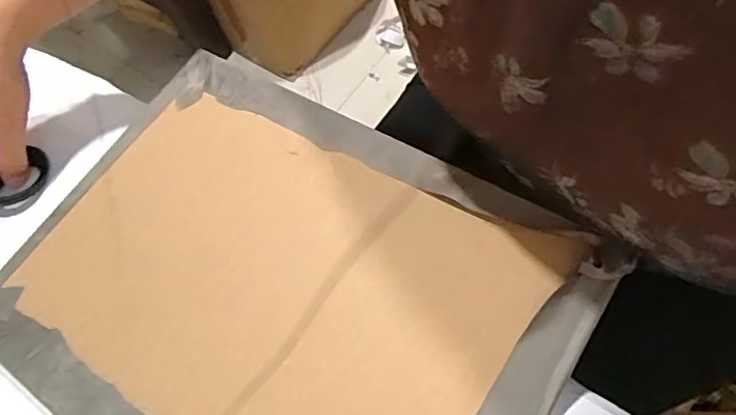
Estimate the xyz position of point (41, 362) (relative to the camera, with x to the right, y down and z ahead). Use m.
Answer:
(-0.212, 0.100, 0.382)

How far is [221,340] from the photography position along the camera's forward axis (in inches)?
14.40

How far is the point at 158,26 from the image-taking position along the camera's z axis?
5.106 feet

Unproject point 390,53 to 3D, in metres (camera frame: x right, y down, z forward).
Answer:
(0.052, -0.364, 1.369)

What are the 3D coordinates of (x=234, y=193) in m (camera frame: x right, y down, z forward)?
(-0.095, -0.010, 0.415)

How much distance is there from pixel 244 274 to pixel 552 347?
194 millimetres

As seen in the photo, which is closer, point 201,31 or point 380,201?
point 380,201

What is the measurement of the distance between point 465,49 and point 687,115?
0.10 meters

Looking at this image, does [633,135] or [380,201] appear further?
[380,201]

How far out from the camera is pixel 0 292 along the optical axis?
41.0 centimetres

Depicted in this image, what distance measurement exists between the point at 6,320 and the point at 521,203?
353 millimetres

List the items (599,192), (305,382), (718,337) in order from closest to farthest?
(599,192), (305,382), (718,337)

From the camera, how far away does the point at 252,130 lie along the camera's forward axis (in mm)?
432

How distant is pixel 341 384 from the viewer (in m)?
0.34

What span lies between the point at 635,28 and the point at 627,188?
77mm

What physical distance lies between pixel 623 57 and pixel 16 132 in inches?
15.98

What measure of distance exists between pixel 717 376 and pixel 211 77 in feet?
1.47

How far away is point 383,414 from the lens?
329 millimetres

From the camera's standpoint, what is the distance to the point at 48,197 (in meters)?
0.46

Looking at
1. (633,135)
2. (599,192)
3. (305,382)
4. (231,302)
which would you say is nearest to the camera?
(633,135)

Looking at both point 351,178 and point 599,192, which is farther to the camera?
point 351,178

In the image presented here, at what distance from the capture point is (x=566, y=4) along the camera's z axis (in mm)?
215

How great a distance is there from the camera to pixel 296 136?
0.42 m
